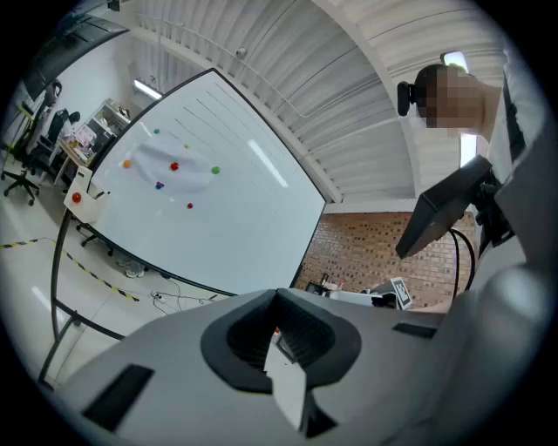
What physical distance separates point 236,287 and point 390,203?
8.312 feet

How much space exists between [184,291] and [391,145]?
361.5cm

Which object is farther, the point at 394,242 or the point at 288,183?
the point at 394,242

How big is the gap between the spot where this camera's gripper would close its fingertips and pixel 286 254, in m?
0.788

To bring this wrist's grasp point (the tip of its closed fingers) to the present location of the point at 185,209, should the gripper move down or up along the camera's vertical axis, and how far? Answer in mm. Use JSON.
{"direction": "up", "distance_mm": 97}

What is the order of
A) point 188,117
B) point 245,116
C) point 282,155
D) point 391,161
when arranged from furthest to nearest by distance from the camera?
point 391,161 → point 282,155 → point 245,116 → point 188,117

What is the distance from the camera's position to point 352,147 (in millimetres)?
1683

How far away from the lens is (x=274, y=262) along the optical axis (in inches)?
32.01

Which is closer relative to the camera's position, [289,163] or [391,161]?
[289,163]

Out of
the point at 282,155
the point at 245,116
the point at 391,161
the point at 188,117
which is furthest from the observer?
the point at 391,161

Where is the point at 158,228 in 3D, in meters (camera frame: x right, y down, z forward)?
(-0.473, 0.034, 0.409)

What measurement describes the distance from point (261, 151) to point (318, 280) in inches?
89.53

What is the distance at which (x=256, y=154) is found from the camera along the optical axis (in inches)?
26.43

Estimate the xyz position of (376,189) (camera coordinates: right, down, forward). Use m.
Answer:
(1.799, -0.569, 2.087)

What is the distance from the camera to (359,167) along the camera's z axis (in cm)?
192.8

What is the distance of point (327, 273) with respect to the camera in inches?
84.70

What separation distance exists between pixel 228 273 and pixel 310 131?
217.0cm

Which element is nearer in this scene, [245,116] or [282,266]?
[245,116]

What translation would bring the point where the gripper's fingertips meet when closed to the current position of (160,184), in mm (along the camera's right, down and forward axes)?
(-468, -193, 292)

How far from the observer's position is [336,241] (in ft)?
7.702

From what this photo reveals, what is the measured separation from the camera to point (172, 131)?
395 millimetres

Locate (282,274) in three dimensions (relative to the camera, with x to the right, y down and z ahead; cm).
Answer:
(2.7, 38.1, 87.4)

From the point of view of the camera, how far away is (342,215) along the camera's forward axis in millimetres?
2519

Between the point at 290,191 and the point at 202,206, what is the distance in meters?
0.542

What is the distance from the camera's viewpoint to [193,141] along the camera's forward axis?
0.463 meters

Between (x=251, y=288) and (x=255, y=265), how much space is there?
150 millimetres

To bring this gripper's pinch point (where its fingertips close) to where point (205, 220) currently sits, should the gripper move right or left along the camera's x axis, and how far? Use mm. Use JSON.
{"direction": "left", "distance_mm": 330}
